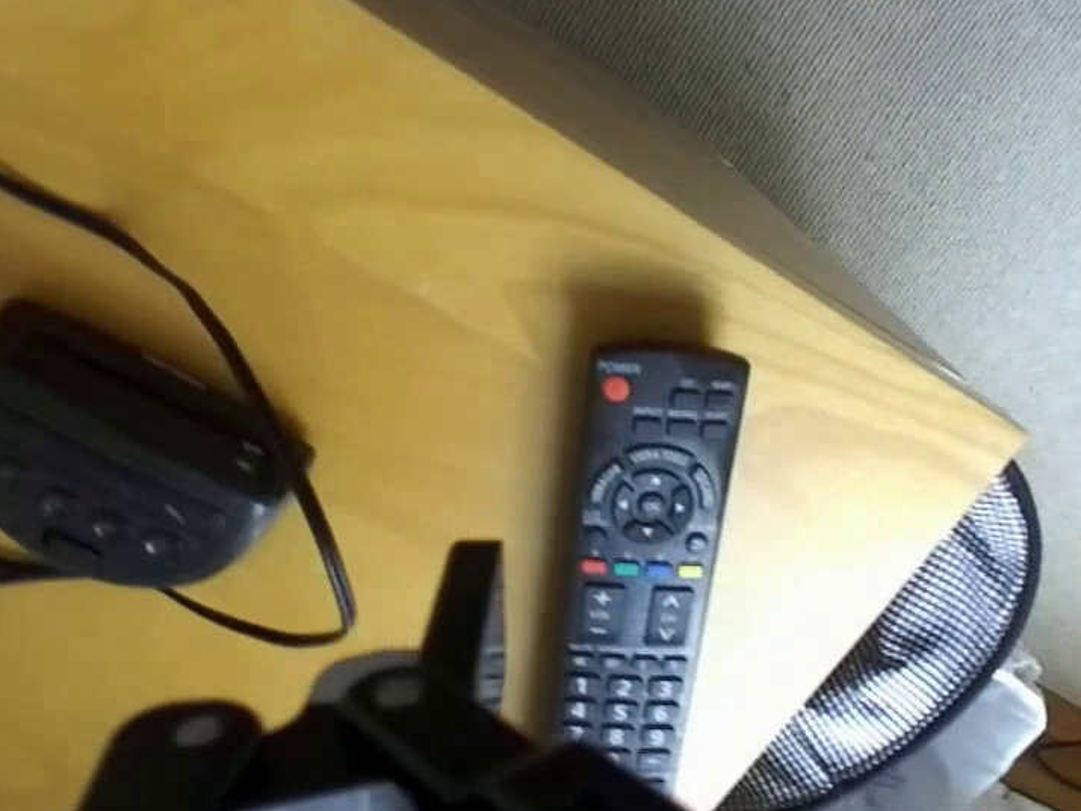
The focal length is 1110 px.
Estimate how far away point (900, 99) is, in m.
1.067
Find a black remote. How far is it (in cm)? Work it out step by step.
Location: (667, 389)
Endpoints: (577, 552), (711, 574)
Span in the image = √((711 - 577)² + (574 - 552)²) = 136 px
Physical span ≈ 4.5 cm
Distance from the camera = focal length · physical span / span in the image = 1110 · 4.5 / 136 = 36.7 cm
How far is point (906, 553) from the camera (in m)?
0.398
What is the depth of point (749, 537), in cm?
39.2
